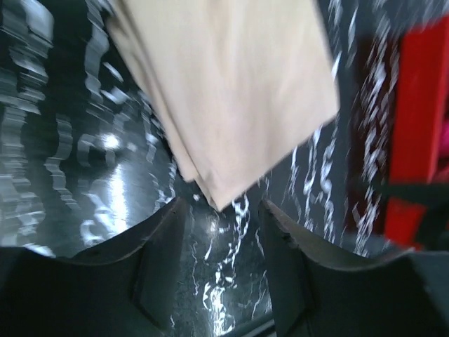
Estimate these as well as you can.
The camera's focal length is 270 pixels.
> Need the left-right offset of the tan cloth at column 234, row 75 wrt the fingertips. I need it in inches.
Right: 0.4 in
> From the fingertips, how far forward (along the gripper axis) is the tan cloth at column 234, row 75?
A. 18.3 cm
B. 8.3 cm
A
